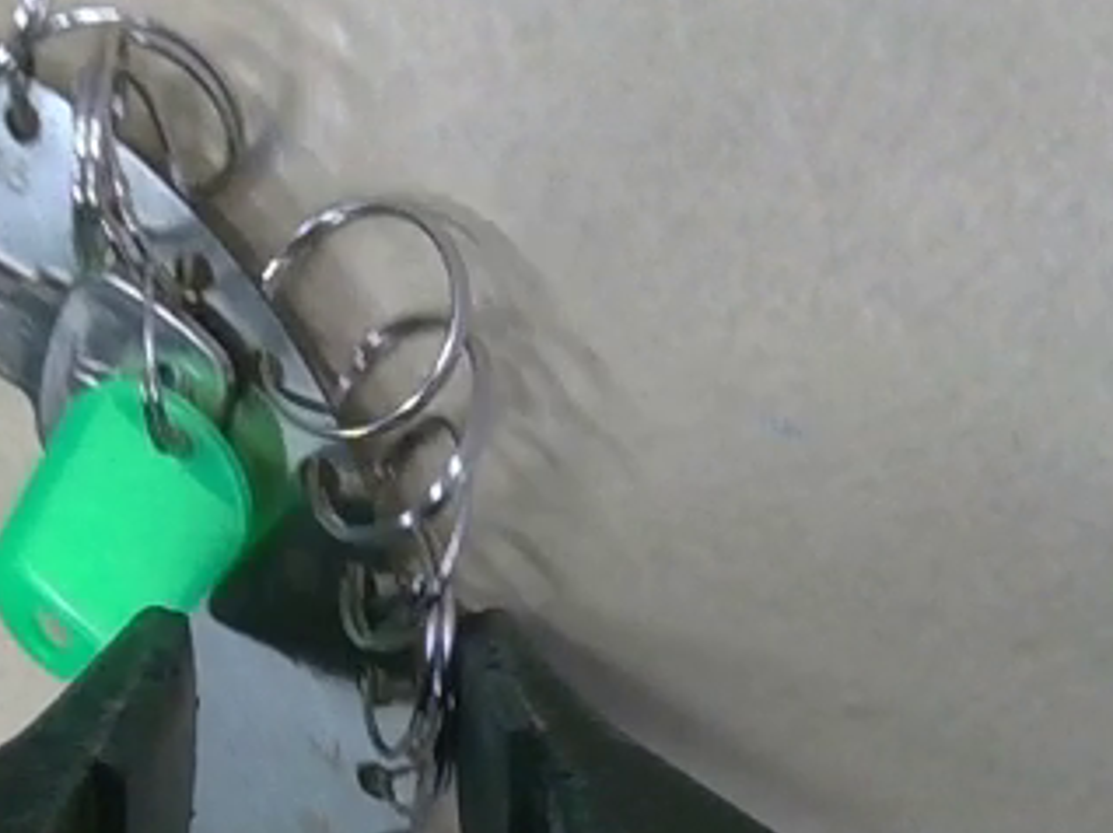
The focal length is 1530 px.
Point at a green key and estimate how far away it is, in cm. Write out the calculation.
Pixel: (120, 544)
Edge pixels: (39, 463), (212, 587)
Size in the image = √((212 − 39)² + (587 − 463)²) = 213 px
True size ≈ 2.2 cm
Distance from the camera = focal length × true size ÷ size in the image = 1530 × 2.2 ÷ 213 = 15.8 cm
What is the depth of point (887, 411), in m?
0.13
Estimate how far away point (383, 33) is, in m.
0.14
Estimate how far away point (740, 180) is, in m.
0.13
